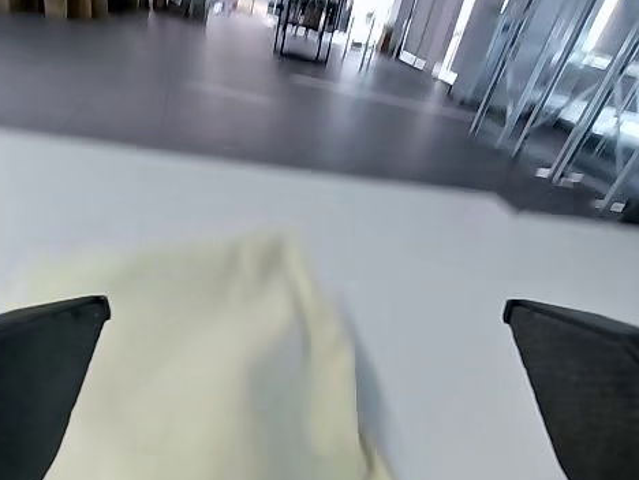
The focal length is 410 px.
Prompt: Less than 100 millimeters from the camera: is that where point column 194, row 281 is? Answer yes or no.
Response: No.

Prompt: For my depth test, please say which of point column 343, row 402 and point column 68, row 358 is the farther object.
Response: Point column 343, row 402.

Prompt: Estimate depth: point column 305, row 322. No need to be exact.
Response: 246 millimeters.

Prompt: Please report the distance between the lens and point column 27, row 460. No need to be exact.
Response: 66 millimeters.

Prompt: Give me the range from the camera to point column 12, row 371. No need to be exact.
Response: 64 millimeters.

